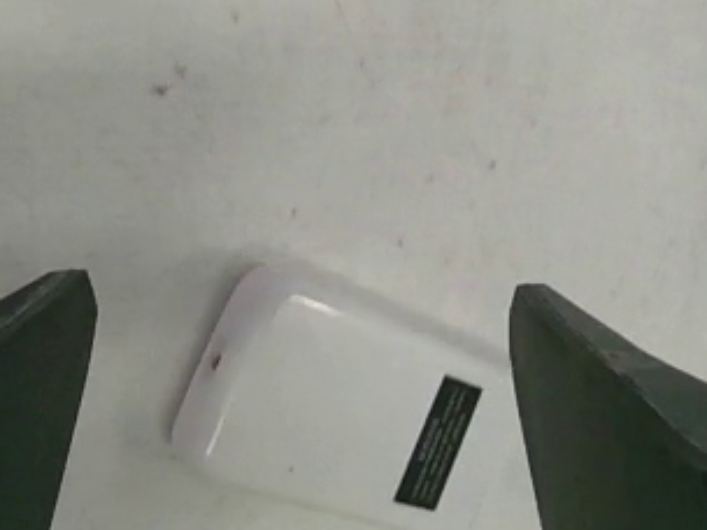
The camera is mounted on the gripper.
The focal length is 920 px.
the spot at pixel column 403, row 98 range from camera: 247 mm.
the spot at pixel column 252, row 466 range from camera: 227 mm.
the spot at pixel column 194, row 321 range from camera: 224 mm.
